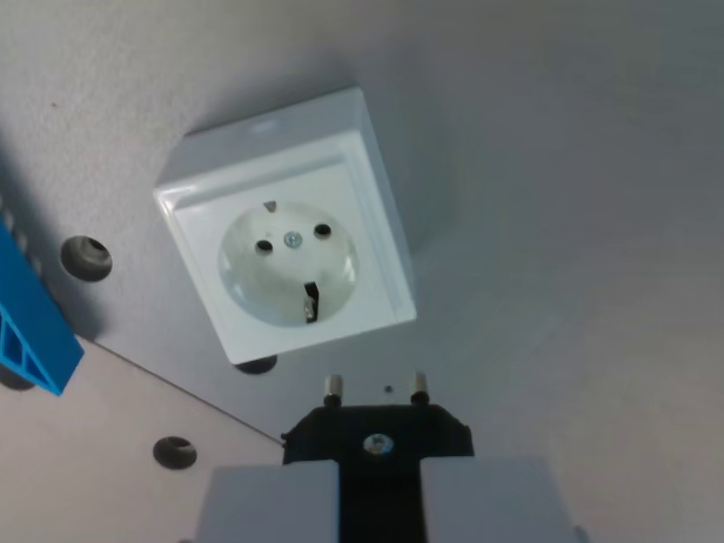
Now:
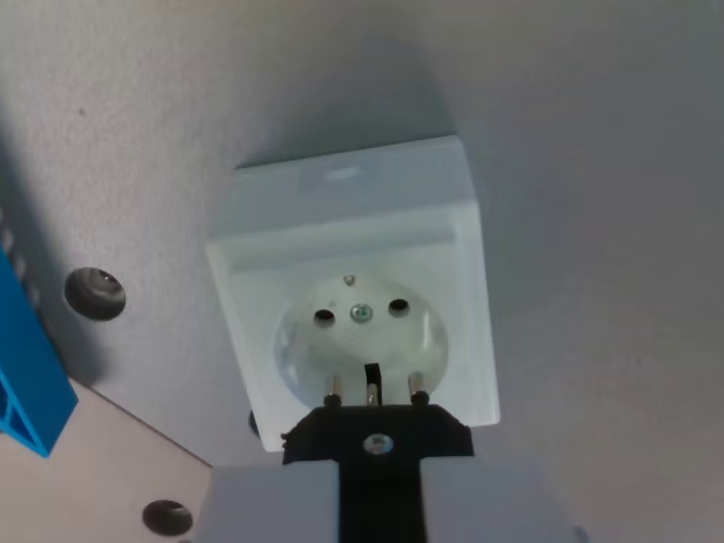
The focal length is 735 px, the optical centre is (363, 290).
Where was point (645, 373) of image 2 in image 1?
[560, 276]
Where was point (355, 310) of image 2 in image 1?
[288, 238]
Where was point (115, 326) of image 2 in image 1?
[106, 285]
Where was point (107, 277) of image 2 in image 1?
[96, 246]
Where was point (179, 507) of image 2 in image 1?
[185, 444]
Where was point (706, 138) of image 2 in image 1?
[569, 62]
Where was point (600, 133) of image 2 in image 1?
[478, 70]
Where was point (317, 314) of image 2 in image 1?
[258, 245]
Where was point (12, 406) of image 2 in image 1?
[26, 353]
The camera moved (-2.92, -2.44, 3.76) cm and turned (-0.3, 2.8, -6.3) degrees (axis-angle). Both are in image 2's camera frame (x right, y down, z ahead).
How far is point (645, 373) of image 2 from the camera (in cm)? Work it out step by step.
Same point in image 1: (560, 276)
Lens distortion: small
Without the rotation = (560, 276) rotated by (0.3, -2.8, 6.3) degrees = (523, 292)
Parallax in x = 523 − 645 = -122 px
Pixels from centre = 523 − 363 = 160 px
Depth = (focal length × move right − pixels from centre × move ahead) ÷ parallax = (735 × (-2.92) − 160 × 3.76) ÷ (-122) = (-2146.2 − 601.6) ÷ (-122) = -2747.8 ÷ (-122) = 22.5 cm
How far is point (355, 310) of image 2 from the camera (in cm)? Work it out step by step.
Same point in image 1: (288, 238)
Lens distortion: small
Without the rotation = (288, 238) rotated by (0.3, -2.8, 6.3) degrees = (258, 224)
Parallax in x = 258 − 355 = -97 px
Pixels from centre = 258 − 363 = -105 px
Depth = (focal length × move right − pixels from centre × move ahead) ÷ parallax = (735 × (-2.92) − (-105) × 3.76) ÷ (-97) = (-2146.2 − (-394.8)) ÷ (-97) = -1751.4 ÷ (-97) = 18.1 cm
